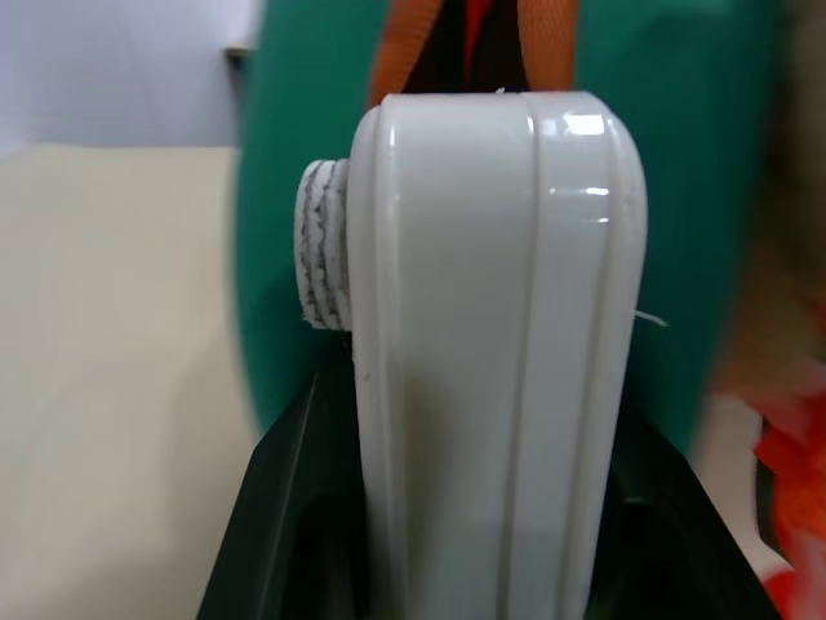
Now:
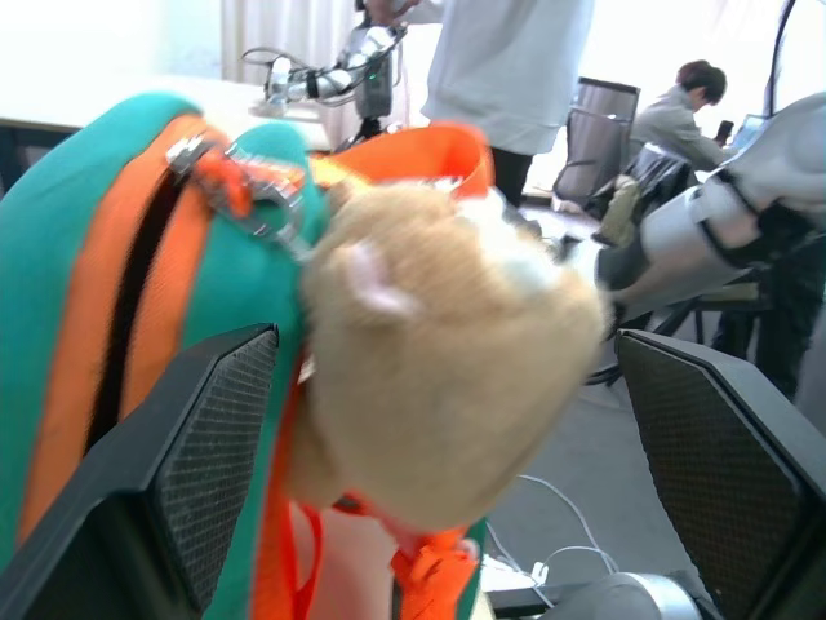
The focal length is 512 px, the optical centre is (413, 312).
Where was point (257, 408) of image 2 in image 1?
on the gripper
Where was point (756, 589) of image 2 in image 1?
on the gripper
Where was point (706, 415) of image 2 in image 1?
on the gripper
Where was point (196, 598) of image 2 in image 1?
on the gripper
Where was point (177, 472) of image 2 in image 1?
on the gripper
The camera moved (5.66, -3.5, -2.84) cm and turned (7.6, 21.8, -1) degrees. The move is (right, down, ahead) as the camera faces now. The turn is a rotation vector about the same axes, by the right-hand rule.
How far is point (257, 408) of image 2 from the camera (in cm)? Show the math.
In image 1: it moves with the camera, so can't triangulate
Depth ≈ 9.0 cm
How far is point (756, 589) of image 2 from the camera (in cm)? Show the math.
In image 1: it moves with the camera, so can't triangulate
Depth ≈ 6.4 cm
